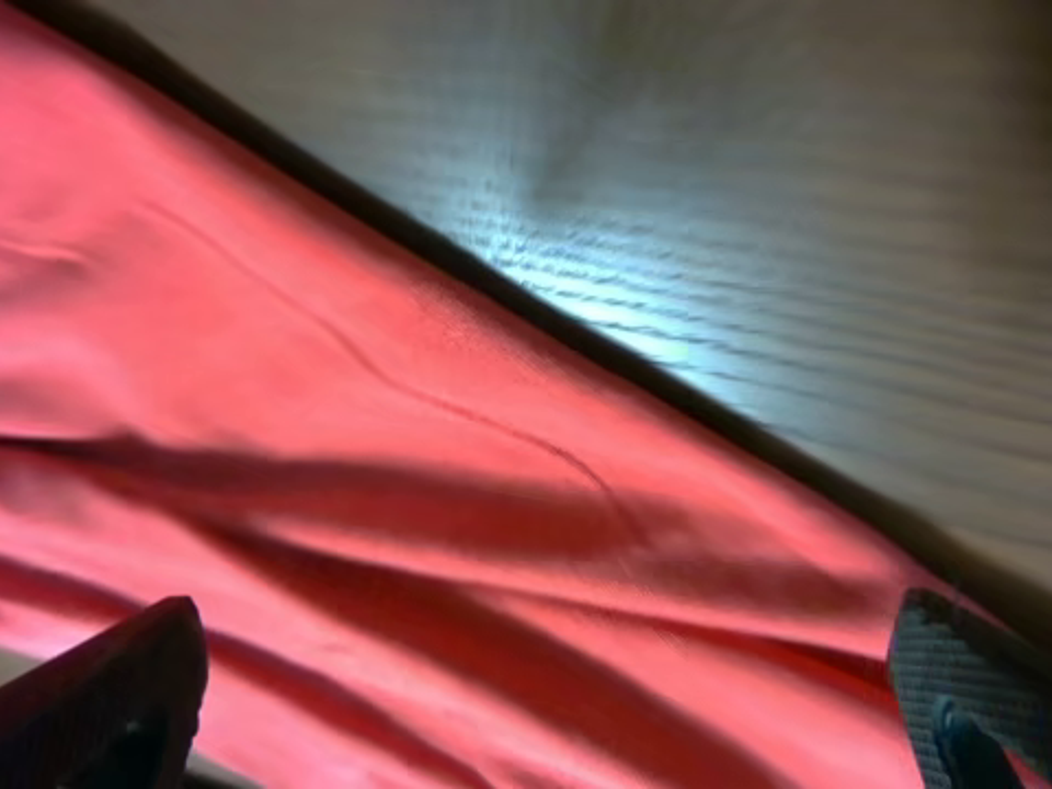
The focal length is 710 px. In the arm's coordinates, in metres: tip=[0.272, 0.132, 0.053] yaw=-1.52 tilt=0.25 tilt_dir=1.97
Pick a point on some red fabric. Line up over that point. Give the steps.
Red fabric: pixel (189, 402)
Going straight down, the gripper lands at: (613, 413)
Error right in the image: about -0.110 m
Error up in the image: about -0.015 m
Image right, in the arm's axes = (cos(yaw), sin(yaw)) = (cos(-1.52), sin(-1.52)) = (0.051, -0.999)
Image up, in the arm's axes = (-sin(yaw), cos(yaw)) = (0.999, 0.051)
Move = error right * image right + error up * image up = -0.110 * (0.051, -0.999) + (-0.015) * (0.999, 0.051) = (-0.021, 0.109) m
Goal = tip + move = (0.272, 0.132) + (-0.021, 0.109) = (0.251, 0.241) m
Distance to move = sqrt((-0.021)^2 + 0.109^2) = 0.111 m
Lined up before the move (within 0.02 m)? 0.111 >= 0.02, so no
